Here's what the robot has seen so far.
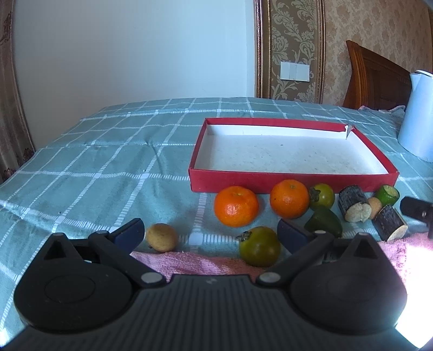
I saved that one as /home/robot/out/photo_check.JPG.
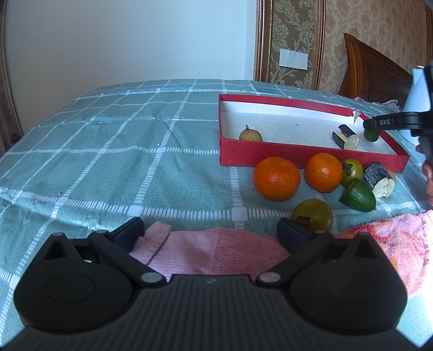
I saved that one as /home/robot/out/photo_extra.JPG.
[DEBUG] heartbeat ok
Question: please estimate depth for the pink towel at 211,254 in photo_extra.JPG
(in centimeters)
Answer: 11.8

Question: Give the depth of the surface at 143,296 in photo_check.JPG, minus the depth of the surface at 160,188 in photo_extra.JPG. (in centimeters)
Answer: -14.4

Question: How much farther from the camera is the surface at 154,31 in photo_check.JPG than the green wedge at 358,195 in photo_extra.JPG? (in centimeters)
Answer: 55.3

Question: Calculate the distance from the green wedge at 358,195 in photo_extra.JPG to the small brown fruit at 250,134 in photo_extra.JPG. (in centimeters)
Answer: 14.1

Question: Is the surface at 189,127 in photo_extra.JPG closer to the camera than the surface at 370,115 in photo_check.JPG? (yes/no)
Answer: yes

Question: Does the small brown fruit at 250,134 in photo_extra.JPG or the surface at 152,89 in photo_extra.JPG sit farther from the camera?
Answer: surface at 152,89 in photo_extra.JPG

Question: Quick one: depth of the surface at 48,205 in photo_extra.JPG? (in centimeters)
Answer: 16.1

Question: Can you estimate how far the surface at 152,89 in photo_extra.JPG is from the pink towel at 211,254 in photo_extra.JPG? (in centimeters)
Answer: 50.9

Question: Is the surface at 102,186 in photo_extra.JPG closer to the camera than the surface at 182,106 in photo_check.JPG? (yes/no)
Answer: yes

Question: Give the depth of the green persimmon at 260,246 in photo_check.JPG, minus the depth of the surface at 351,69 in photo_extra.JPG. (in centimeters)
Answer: -70.7

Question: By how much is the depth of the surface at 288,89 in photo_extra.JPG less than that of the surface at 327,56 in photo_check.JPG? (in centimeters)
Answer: 27.5

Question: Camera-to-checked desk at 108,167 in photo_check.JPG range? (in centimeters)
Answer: 30.6

